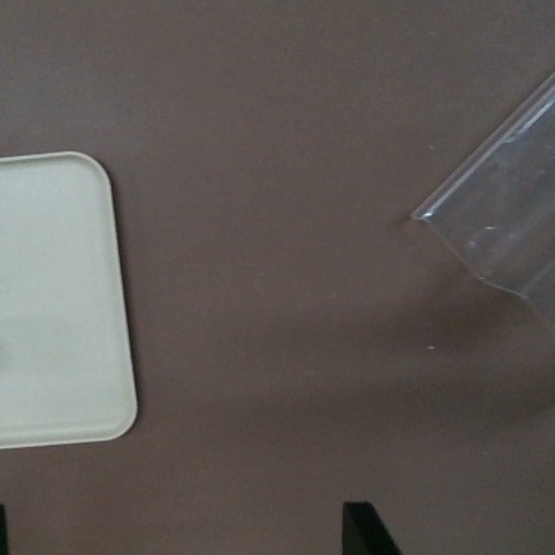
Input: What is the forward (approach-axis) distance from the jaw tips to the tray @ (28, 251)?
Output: Approx. 37.7 centimeters.
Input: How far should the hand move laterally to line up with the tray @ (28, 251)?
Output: 16.0 centimeters to the left.
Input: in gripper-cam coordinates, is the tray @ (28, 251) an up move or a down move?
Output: Up.
